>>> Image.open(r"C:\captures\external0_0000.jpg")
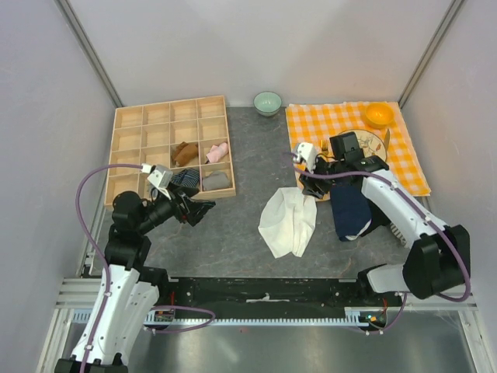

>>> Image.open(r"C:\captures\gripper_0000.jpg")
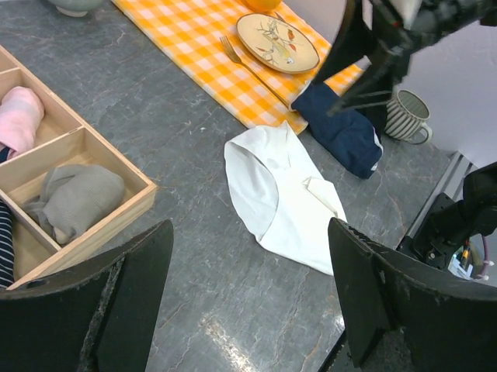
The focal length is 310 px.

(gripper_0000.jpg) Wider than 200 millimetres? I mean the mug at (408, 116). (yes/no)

no

